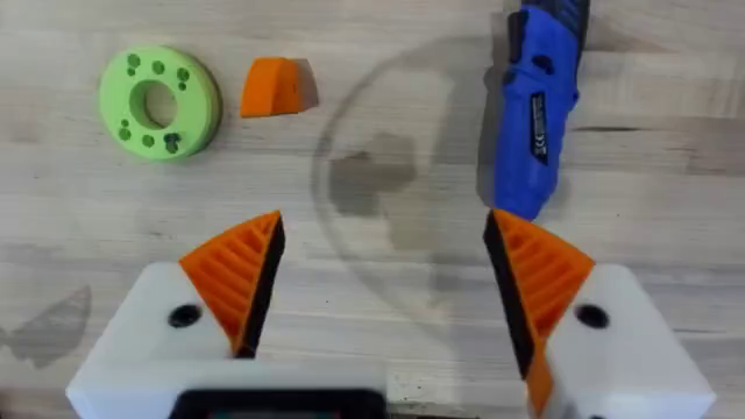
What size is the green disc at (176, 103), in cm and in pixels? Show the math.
Physical size ≈ 9.1 cm
Opposite edges: (100, 103), (219, 103)
Apparent size = 219 - 100 = 119 px
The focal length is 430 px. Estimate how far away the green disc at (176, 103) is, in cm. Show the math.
Depth = focal length · physical size / apparent size = 430 · 9.1 / 119 = 32.9 cm
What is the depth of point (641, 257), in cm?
36.1
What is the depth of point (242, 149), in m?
0.355
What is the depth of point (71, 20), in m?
0.337
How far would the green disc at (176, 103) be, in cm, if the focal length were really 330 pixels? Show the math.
Depth = focal length · physical size / apparent size = 330 · 9.1 / 119 = 25.2 cm
